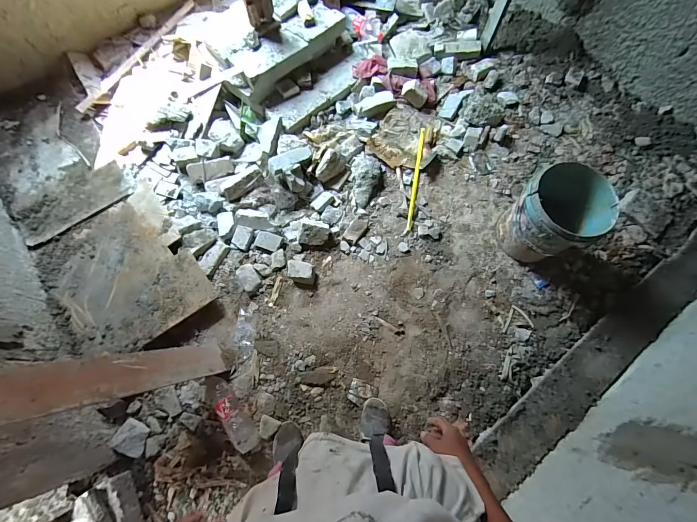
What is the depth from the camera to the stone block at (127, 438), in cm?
127.6
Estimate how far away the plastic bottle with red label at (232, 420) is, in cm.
129.4
